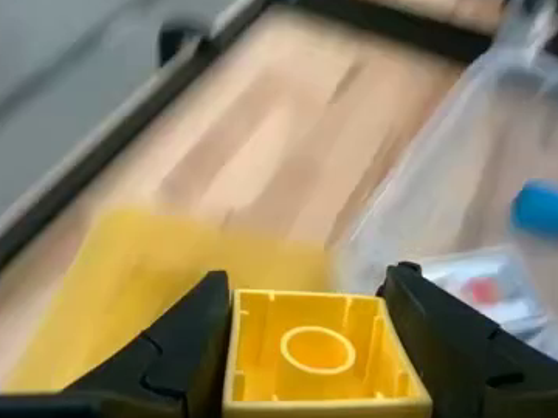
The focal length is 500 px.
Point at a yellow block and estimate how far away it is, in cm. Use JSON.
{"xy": [327, 403], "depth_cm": 6.9}
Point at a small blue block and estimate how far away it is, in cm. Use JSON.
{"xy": [551, 214], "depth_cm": 42.8}
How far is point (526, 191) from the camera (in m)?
0.441
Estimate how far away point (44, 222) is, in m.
0.438
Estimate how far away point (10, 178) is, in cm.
168.7
